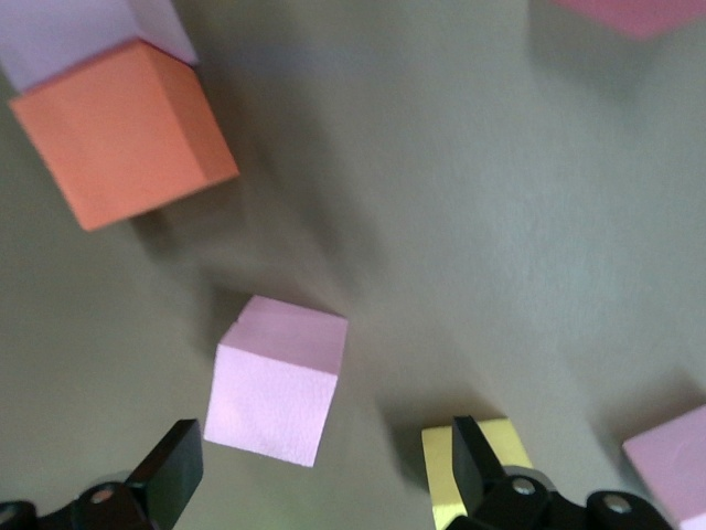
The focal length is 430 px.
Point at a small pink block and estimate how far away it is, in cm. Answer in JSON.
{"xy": [280, 356], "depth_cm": 20.7}
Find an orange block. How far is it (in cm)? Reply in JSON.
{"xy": [124, 129], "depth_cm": 17.7}
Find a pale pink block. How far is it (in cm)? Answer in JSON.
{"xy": [47, 35], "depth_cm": 16.7}
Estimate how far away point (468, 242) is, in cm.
24.3
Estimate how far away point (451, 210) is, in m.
0.239
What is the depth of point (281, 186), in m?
0.240
